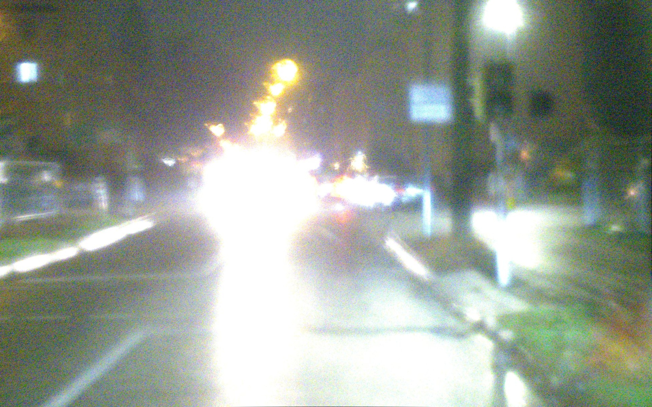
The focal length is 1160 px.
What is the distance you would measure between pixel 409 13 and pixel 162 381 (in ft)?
57.0

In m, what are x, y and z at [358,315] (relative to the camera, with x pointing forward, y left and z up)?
(12.82, -0.39, -1.27)

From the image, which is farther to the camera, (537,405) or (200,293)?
(200,293)

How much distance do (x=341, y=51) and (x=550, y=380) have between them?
1719 centimetres

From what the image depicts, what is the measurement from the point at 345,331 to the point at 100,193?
26.8 m

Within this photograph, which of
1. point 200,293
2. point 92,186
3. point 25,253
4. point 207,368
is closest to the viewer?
point 207,368

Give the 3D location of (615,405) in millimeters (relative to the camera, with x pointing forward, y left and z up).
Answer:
(7293, -1829, -1283)

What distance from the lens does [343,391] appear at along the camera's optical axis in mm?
8064

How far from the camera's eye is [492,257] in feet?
59.2

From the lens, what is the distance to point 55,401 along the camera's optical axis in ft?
25.8

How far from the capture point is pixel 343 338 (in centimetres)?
1094

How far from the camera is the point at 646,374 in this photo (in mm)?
7606

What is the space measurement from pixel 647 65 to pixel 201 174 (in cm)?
6361

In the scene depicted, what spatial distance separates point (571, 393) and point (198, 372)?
2.82 metres

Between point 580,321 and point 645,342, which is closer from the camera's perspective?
point 645,342

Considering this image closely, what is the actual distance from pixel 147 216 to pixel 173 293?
22.8 meters

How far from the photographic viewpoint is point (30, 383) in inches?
338

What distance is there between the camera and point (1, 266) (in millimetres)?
19584

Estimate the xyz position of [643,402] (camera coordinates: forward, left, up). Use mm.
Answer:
(7136, -1961, -1240)

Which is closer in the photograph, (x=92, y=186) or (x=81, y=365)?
(x=81, y=365)

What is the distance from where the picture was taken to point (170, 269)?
18.4 meters

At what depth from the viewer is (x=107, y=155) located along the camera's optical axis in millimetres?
37358

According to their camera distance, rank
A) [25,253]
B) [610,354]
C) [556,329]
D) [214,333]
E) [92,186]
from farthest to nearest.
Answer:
1. [92,186]
2. [25,253]
3. [214,333]
4. [556,329]
5. [610,354]
